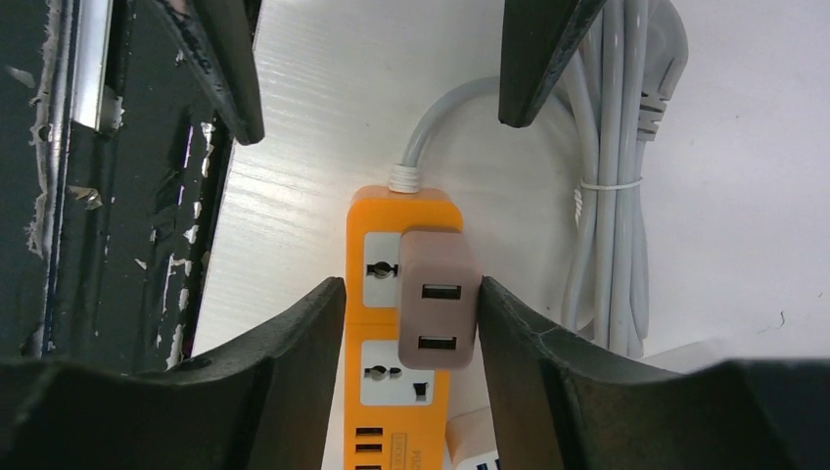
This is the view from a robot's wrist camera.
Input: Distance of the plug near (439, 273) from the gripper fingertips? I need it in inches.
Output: 0.8 inches
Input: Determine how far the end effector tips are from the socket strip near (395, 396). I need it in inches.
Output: 2.9 inches
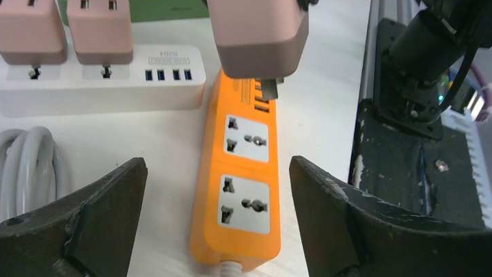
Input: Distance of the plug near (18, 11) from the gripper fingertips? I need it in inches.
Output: 6.2 inches
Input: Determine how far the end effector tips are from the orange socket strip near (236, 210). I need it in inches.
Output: 1.8 inches
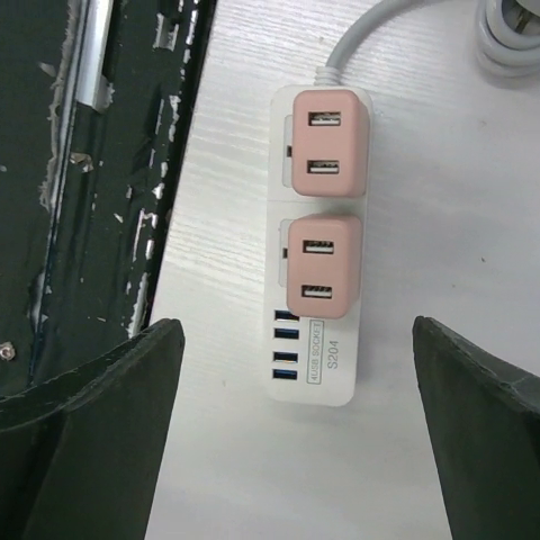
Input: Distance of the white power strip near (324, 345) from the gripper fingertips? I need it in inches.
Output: 3.9 inches
